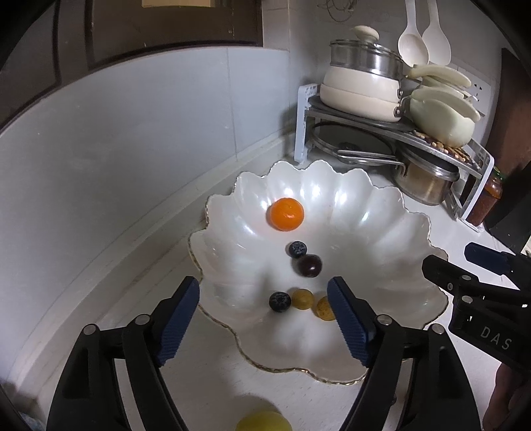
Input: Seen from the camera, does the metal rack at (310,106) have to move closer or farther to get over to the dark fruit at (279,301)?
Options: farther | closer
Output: closer
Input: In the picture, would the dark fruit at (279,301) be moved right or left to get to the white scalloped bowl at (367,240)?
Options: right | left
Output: right
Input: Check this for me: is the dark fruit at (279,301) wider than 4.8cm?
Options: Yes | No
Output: No
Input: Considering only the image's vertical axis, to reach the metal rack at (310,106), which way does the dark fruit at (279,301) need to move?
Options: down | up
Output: up
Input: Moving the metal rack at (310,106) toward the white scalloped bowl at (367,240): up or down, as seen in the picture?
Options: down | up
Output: down
